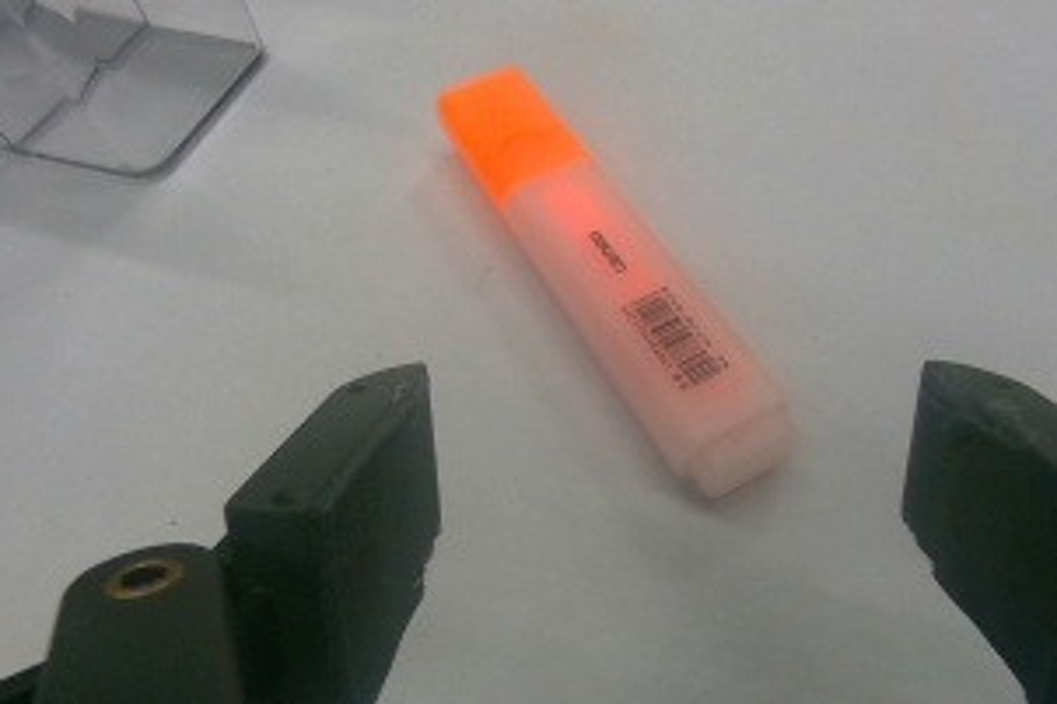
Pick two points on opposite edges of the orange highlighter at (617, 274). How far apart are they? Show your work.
Physical size ≈ 2.4 cm
Opposite edges: (564, 311), (659, 246)
Apparent size = √((659 - 564)² + (311 - 246)²) = 115 px
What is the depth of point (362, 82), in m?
0.213
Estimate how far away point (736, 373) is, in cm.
14.1
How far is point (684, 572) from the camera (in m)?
0.137
